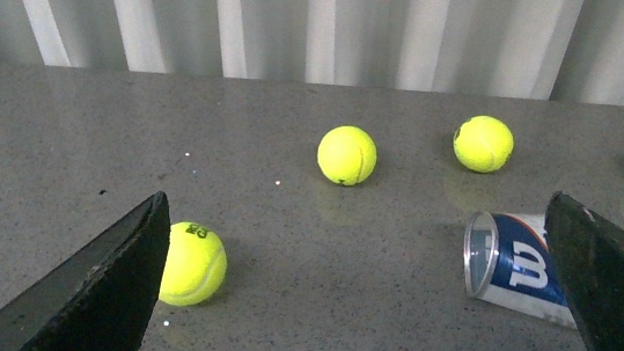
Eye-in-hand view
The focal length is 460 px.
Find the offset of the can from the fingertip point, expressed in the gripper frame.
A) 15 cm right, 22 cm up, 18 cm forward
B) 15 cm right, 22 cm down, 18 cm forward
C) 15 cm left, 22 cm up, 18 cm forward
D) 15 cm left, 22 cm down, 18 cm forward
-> B
